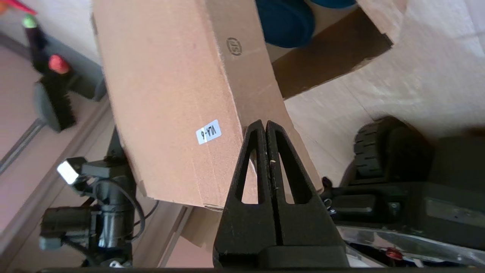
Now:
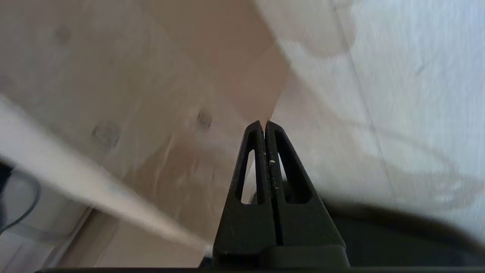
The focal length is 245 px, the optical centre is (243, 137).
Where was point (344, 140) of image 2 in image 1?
[470, 50]
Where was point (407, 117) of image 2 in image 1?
out of view
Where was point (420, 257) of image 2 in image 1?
out of view
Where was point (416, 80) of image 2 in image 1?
out of view
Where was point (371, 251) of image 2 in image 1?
out of view
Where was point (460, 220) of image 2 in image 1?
out of view
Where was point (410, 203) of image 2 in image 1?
out of view
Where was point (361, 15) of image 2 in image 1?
out of view
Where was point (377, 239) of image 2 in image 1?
out of view
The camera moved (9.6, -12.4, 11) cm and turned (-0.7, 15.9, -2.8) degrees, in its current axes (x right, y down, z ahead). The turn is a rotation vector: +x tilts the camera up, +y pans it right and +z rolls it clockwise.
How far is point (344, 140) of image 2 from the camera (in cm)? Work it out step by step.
Match in image 1: (470, 50)
Lens distortion: small
With the camera's turn undone = (470, 50) rotated by (0.7, -15.9, 2.8) degrees = (371, 70)
Shift in y = 70 - 140 = -70 px
Pixels from centre = 70 - 137 = -67 px
Depth = (focal length * move down - pixels from centre * move ahead) / shift = (245 * (-12.4) - (-67) * 11) / (-70) = (-3038 - (-737)) / (-70) = -2301 / (-70) = 32.9 cm
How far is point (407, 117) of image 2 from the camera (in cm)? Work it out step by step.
Match in image 1: out of view, so can't triangulate
Depth by eye ~ 25.8 cm
